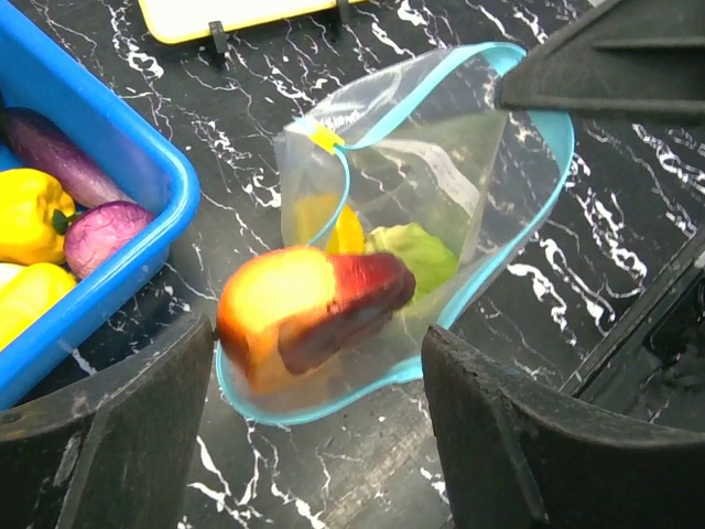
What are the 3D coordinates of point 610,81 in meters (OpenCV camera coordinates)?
(0.097, -0.069, 0.184)

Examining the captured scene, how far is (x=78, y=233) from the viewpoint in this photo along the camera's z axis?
342mm

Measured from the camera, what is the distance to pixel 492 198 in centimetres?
21.3

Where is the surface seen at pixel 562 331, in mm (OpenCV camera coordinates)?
(207, 66, 483)

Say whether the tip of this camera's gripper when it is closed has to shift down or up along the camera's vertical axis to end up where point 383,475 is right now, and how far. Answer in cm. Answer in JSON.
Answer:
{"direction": "down", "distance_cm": 15.8}

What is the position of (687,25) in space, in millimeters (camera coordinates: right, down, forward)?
(119, -85, 177)

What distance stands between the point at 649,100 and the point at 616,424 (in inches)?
6.17

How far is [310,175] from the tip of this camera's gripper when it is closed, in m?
0.09

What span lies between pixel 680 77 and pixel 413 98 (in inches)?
3.77

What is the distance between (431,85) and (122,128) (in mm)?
233

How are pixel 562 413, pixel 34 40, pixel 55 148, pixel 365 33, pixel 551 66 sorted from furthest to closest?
1. pixel 365 33
2. pixel 55 148
3. pixel 34 40
4. pixel 551 66
5. pixel 562 413

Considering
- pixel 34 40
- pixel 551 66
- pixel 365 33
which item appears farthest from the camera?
pixel 365 33

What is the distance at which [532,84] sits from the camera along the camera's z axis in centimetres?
18.9

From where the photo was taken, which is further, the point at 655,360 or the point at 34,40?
the point at 655,360

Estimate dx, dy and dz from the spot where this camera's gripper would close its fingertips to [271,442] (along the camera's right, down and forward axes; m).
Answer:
(-0.055, 0.127, 0.241)

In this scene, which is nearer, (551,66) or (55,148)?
(551,66)

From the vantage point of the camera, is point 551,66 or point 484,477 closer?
point 484,477

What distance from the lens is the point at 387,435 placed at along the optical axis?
412 mm

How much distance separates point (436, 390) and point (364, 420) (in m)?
0.30

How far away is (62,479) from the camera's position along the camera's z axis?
0.06 meters

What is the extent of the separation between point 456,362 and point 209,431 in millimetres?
329

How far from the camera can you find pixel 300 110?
504 millimetres

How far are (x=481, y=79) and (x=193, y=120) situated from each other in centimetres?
35.8

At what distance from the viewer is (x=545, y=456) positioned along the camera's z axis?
6.6cm

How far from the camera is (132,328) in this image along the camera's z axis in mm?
395

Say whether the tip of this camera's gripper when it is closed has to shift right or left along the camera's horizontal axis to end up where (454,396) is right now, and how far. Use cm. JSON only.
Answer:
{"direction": "right", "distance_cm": 3.5}

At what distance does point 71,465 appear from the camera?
0.214 ft
